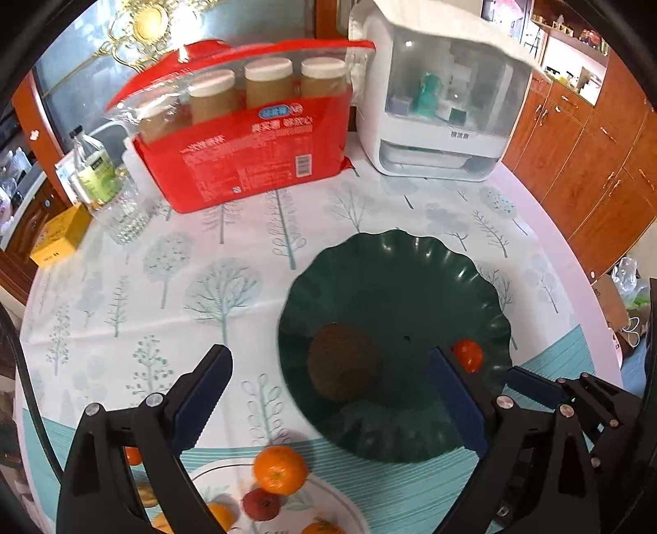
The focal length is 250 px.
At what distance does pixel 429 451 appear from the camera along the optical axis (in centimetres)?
16.7

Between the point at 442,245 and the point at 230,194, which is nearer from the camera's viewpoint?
the point at 442,245

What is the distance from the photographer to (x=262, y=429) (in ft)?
0.654

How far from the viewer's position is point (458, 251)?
1.001 ft

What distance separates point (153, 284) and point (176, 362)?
11.5 centimetres

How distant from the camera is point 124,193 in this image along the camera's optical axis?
11.08 inches

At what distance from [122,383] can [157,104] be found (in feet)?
1.057

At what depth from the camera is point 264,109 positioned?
0.773 ft

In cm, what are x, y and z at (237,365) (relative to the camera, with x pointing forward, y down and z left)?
(23.1, 8.7, 9.0)

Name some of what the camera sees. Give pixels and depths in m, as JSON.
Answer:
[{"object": "orange", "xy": [280, 469], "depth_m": 0.153}]

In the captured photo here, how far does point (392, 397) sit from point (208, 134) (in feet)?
1.121

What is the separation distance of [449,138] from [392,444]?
0.383 meters

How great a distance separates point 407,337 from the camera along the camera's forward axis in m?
0.240

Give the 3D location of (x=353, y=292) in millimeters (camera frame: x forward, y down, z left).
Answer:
(265, 15, -28)

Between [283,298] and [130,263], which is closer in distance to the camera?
[283,298]

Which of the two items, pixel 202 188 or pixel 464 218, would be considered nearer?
pixel 202 188

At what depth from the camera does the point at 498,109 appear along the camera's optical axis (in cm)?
26.0

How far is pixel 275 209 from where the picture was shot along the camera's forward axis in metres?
0.341
